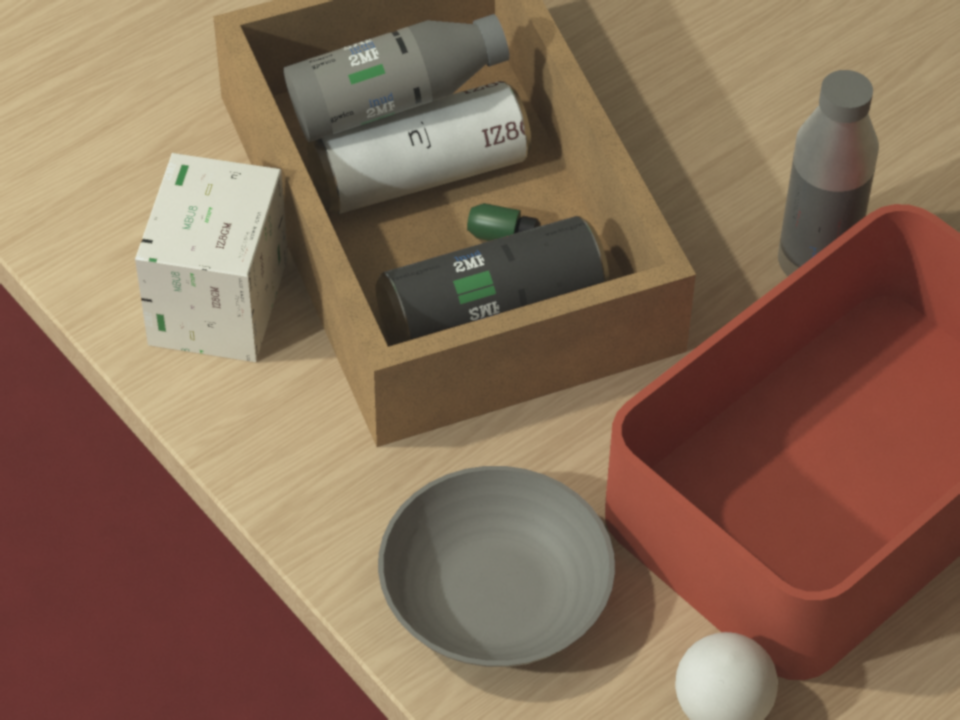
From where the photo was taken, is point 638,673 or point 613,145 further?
point 613,145

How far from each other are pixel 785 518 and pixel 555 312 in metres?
0.18

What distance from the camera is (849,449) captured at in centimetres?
154.1

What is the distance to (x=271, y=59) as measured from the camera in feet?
5.51

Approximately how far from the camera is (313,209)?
1555 mm

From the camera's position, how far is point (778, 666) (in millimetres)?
1443

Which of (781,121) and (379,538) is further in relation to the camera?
(781,121)

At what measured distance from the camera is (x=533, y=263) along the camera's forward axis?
1.56 m

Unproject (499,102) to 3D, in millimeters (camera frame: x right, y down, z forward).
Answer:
(12, -161, 1634)

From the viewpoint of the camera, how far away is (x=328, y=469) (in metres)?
1.53

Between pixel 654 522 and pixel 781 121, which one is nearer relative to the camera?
pixel 654 522

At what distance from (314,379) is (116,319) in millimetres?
131

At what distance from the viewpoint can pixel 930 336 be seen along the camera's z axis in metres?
1.59

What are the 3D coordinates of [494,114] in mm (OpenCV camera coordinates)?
(9, -153, 1631)

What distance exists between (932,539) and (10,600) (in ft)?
4.01

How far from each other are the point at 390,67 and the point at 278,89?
13.9 cm

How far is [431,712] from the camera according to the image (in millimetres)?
1435
